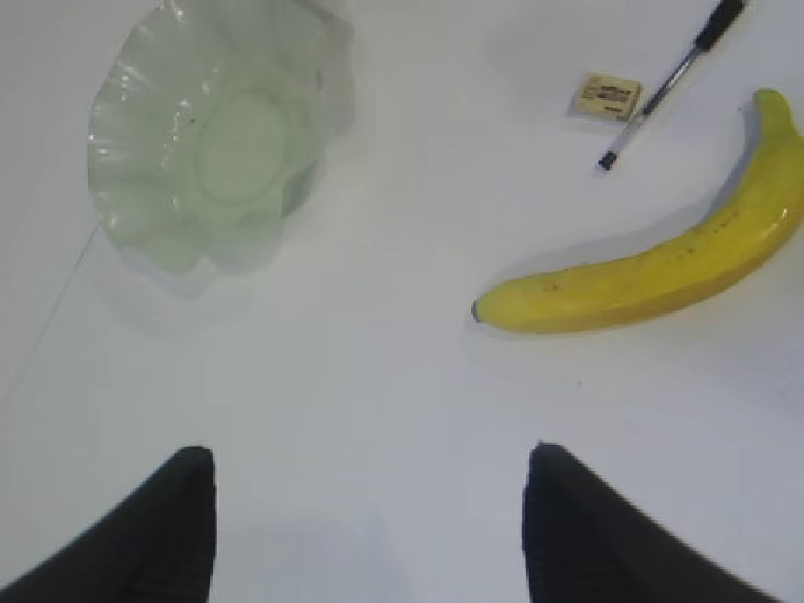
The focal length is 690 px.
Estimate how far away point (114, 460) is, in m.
0.57
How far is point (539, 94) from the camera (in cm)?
44.1
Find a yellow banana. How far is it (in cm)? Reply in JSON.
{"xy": [650, 261], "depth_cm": 36.0}
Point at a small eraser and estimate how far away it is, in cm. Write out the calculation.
Location: (606, 96)
Edge pixels: (579, 91), (637, 104)
Size in the image = sqrt((637 - 579)^2 + (104 - 91)^2) = 59 px
Actual size: about 3.4 cm
Depth = focal length * actual size / size in the image = 690 * 3.4 / 59 = 39.8 cm
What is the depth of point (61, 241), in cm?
63.2
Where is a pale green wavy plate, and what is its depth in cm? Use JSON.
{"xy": [136, 104], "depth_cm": 54.5}
